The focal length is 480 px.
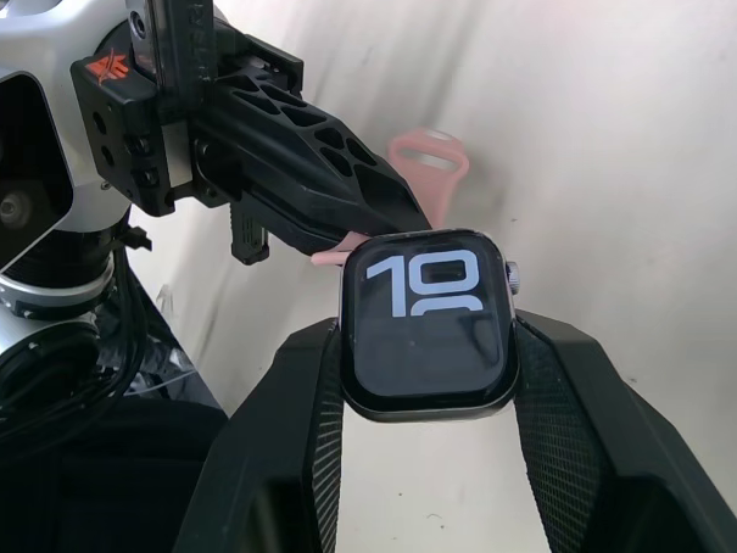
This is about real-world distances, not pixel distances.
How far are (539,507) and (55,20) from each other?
0.16 m

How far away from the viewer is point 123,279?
0.854ft

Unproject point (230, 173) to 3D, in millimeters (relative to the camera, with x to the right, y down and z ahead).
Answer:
(-36, -27, 125)

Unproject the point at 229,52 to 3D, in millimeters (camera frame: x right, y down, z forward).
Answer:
(-39, -63, 133)

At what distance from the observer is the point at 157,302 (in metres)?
0.42

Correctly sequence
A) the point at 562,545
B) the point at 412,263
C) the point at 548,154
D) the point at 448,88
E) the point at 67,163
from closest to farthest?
the point at 562,545, the point at 412,263, the point at 67,163, the point at 548,154, the point at 448,88

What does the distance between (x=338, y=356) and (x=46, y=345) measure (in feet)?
0.75

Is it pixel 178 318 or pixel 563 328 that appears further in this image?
pixel 178 318

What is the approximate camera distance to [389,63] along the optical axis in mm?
244

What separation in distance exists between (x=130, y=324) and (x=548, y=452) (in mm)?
257

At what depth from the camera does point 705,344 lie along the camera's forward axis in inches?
4.84

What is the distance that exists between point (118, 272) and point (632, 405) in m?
0.26

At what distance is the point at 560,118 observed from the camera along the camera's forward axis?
0.546 feet

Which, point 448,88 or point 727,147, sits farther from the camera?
point 448,88

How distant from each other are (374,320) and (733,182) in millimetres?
108

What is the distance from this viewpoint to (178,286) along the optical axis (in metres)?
0.40

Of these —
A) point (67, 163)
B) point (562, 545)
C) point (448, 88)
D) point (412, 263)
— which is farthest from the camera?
point (448, 88)

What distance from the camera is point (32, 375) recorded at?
0.25 meters

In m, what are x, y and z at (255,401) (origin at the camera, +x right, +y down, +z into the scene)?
(-0.016, 0.018, 0.069)

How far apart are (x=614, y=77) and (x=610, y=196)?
1.64 inches

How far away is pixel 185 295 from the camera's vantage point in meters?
0.38

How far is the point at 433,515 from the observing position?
17.2 cm

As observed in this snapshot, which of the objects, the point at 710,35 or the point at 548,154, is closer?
the point at 710,35
